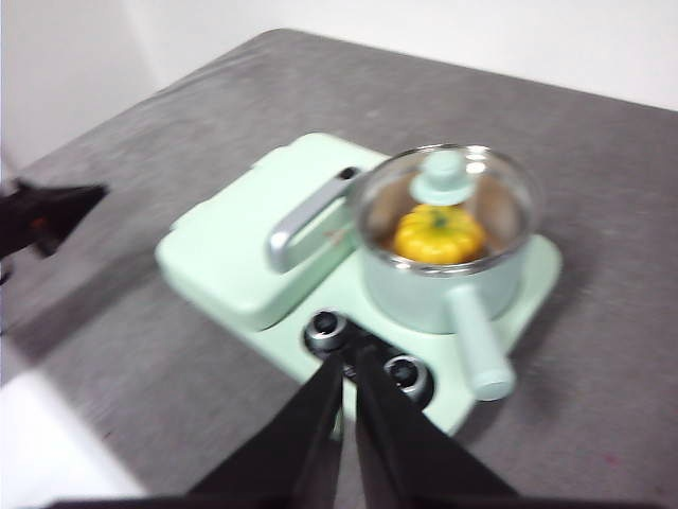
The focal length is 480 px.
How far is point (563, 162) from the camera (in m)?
0.642
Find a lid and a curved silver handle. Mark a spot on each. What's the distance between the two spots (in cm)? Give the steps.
Lid: pixel (467, 214), depth ≈ 44.8 cm
Curved silver handle: pixel (335, 188), depth ≈ 47.3 cm
Difference across the image ≈ 12.8 cm
Depth difference = 47.3 − 44.8 = 2.5 cm
Straight-line distance = √(difference across the image² + depth difference²) = √(12.8² + 2.5²) = 13.0 cm
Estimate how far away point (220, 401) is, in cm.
46.8
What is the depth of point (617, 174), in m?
0.613
